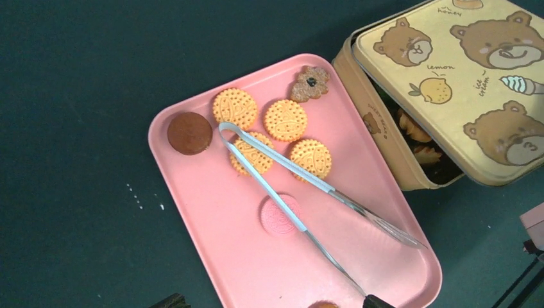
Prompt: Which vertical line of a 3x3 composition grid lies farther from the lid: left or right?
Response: left

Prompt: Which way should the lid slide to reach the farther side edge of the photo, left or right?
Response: left

